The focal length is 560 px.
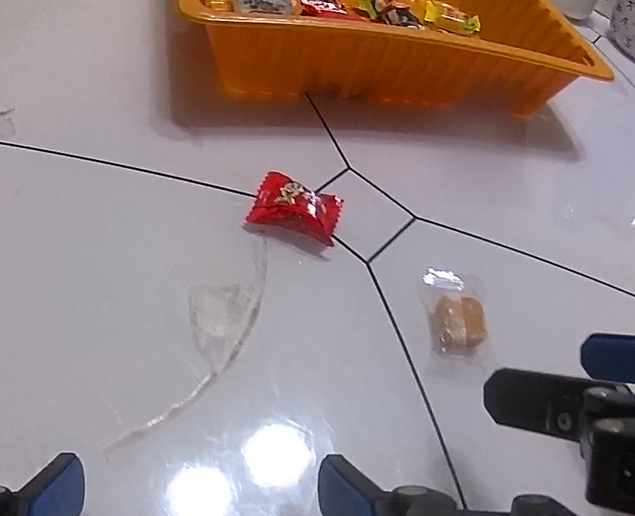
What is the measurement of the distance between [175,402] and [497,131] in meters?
0.276

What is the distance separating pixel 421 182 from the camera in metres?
0.311

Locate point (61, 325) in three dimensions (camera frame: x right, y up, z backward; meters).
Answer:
(-0.105, -0.027, -0.214)

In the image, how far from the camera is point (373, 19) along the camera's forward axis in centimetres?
39.9

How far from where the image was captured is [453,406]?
0.231 m

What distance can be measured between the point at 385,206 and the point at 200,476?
6.56 inches

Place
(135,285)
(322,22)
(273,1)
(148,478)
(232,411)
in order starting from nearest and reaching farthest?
(148,478) < (232,411) < (135,285) < (322,22) < (273,1)

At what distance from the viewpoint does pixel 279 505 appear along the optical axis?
19.0 cm

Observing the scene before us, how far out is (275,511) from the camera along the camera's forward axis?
0.618 feet

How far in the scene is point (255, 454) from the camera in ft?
0.658

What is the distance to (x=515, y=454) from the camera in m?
0.223

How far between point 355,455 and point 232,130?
18.7 cm

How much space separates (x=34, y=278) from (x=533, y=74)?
310mm

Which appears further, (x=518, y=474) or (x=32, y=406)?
(x=518, y=474)

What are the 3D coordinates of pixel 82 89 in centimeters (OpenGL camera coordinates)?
(-13.7, 10.6, -30.8)

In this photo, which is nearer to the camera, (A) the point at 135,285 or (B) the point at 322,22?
(A) the point at 135,285

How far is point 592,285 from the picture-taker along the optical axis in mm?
296

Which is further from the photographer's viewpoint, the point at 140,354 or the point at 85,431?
the point at 140,354

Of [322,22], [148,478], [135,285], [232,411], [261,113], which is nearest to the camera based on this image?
[148,478]

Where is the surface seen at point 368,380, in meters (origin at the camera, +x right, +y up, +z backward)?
(0.022, -0.050, -0.230)

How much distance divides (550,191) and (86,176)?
274 mm

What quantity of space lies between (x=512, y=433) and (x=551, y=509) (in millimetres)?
153

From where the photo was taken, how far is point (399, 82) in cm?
32.9
